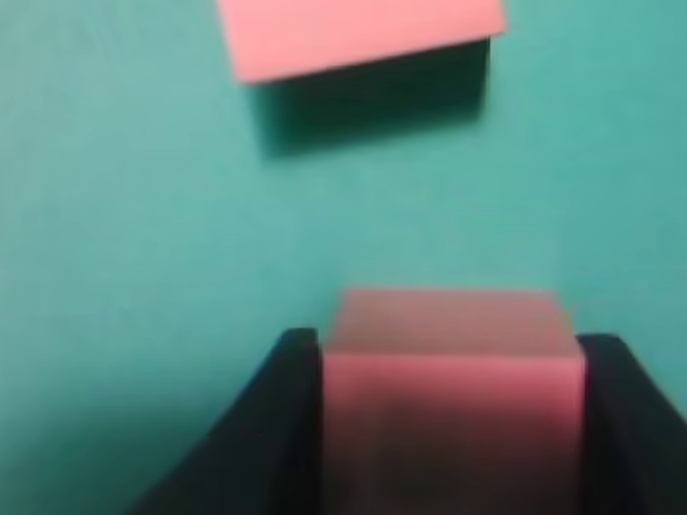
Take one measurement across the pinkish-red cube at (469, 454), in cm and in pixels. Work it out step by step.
Physical size ≈ 2.8 cm
Edges: (324, 450), (578, 458)
Apparent size = √((578 − 324)² + (458 − 450)²) = 254 px
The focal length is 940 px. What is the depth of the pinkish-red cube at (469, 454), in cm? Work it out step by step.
Distance from the camera = focal length × physical size / apparent size = 940 × 2.8 / 254 = 10.4 cm
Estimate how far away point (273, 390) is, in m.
0.100
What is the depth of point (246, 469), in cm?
8.5
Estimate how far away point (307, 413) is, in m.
0.101
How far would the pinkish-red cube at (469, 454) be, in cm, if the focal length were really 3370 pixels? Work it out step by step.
Distance from the camera = focal length × physical size / apparent size = 3370 × 2.8 / 254 = 37.1 cm
